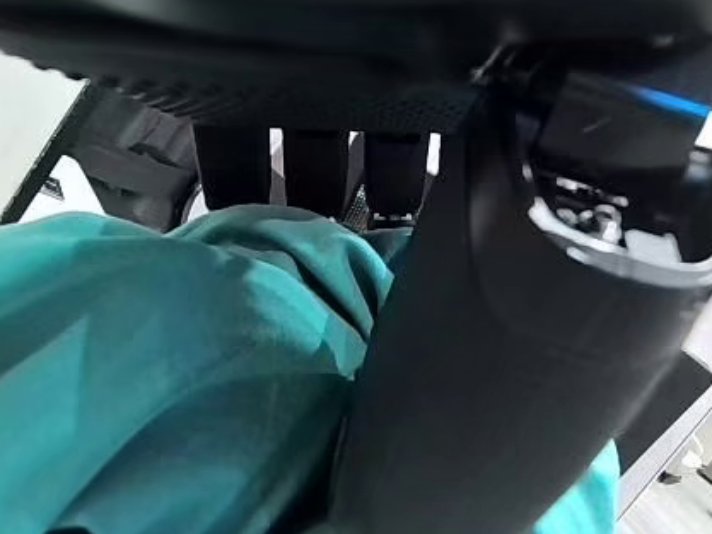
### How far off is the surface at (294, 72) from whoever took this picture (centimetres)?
~6.7cm

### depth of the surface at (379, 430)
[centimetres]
~8.7cm

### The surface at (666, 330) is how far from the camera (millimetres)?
~67mm

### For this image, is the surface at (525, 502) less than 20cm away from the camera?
Yes

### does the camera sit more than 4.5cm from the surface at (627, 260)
Yes

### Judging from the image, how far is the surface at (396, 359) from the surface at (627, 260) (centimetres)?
~3.8cm

